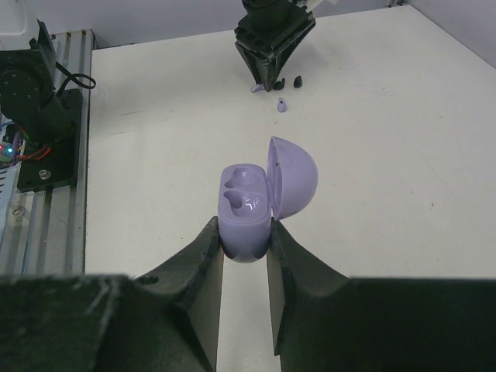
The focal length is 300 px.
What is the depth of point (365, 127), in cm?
44.8
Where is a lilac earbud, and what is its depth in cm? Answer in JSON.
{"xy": [281, 105], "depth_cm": 46.0}
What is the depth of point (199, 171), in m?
0.399
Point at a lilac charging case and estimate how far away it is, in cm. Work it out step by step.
Pixel: (252, 195)
Endpoints: (222, 238), (300, 147)
Size in the image = √((300 - 222)² + (238 - 147)²) = 120 px
Actual size ≈ 4.8 cm
Depth = focal length · actual size / size in the image = 300 · 4.8 / 120 = 12.0 cm
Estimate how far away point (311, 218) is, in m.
0.357
